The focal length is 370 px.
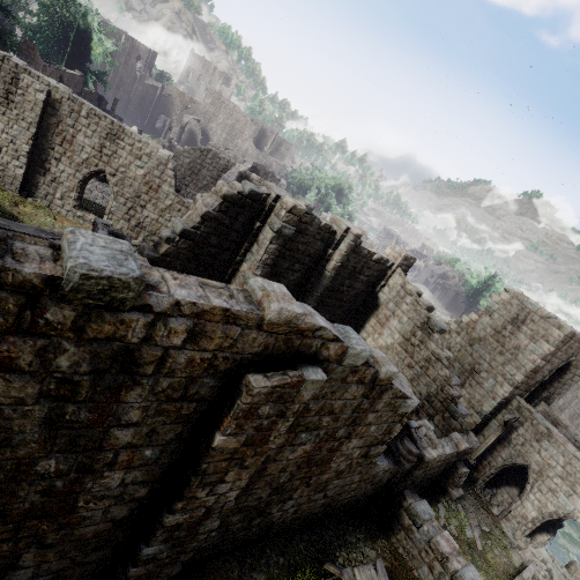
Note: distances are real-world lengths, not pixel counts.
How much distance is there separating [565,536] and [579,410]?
2313 centimetres

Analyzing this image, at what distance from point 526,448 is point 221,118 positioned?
7716 centimetres

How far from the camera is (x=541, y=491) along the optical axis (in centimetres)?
1749

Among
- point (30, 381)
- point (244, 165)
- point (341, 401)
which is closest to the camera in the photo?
point (30, 381)

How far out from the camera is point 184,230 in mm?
14066

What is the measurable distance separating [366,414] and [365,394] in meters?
0.95

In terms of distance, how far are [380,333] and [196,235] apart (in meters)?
11.7

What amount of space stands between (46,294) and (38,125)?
2289cm

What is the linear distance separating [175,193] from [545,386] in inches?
981

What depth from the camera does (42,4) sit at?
38280 millimetres

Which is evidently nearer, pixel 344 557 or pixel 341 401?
pixel 341 401

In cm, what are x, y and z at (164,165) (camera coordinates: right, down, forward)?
(-713, -710, 2213)

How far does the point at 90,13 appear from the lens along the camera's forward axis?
4058cm

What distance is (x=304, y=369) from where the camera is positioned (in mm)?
5757

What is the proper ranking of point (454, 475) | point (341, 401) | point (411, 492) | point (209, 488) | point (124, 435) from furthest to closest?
point (454, 475), point (411, 492), point (341, 401), point (209, 488), point (124, 435)

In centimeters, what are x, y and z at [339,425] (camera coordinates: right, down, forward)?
(113, 309, 820)

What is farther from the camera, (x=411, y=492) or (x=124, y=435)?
(x=411, y=492)

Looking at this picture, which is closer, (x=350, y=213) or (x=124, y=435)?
(x=124, y=435)

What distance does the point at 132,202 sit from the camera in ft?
75.3

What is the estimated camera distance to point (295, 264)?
17678 millimetres

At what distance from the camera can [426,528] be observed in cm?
1199

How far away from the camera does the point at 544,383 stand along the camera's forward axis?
21117 mm

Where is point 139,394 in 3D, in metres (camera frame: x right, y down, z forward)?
(-1.91, 1.34, 4.80)
